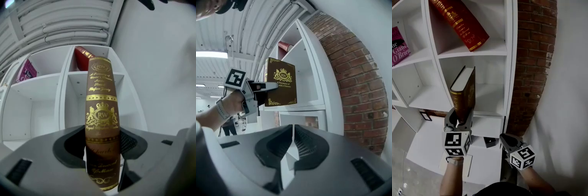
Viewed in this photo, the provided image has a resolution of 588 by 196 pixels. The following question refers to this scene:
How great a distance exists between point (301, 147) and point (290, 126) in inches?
1.69

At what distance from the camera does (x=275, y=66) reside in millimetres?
254

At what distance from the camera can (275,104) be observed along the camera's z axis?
24.2 centimetres

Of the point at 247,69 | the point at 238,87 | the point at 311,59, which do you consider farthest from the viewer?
the point at 247,69

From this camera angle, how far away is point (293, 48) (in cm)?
26.6

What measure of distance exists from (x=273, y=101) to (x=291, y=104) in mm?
94

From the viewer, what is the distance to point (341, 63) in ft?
1.081

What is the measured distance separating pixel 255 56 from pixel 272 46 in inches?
34.41

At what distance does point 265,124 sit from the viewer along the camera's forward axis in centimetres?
89.1

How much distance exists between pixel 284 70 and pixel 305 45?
0.151 metres

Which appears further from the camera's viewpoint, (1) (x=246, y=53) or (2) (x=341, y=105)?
(1) (x=246, y=53)

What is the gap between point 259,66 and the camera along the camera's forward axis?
156.3 centimetres

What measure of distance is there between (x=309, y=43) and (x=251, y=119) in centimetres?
316.1

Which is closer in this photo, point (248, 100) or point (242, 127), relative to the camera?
point (248, 100)

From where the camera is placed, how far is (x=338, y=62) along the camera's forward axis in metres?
0.343

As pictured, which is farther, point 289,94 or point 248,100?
point 289,94

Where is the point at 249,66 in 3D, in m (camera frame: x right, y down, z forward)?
(-1.678, -1.197, 1.814)

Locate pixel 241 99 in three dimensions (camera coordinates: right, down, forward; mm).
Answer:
(-164, 5, 152)

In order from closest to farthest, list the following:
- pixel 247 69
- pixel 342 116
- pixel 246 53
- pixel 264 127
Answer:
pixel 342 116 → pixel 264 127 → pixel 246 53 → pixel 247 69

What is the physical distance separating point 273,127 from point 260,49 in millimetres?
1614

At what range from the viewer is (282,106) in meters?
0.329

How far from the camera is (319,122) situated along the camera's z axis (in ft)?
0.528

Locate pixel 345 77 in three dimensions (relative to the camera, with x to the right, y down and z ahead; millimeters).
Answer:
(354, -141, 319)
